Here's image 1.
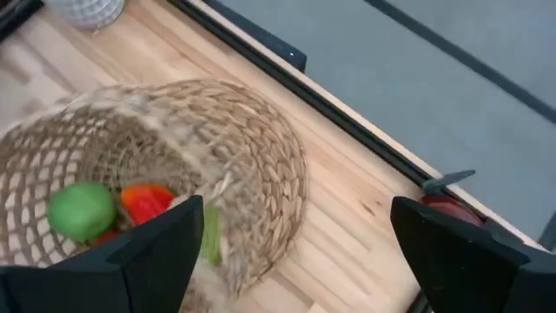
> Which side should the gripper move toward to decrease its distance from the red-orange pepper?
left
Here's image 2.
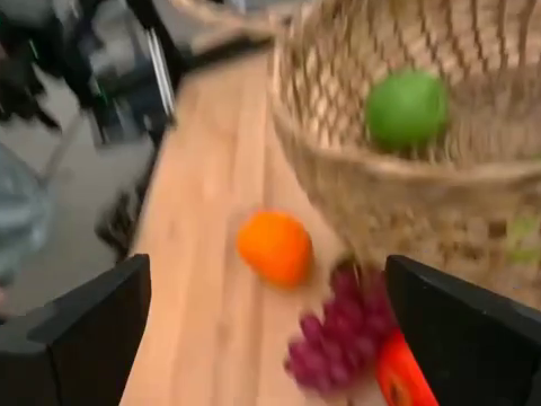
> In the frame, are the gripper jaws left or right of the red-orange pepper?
left
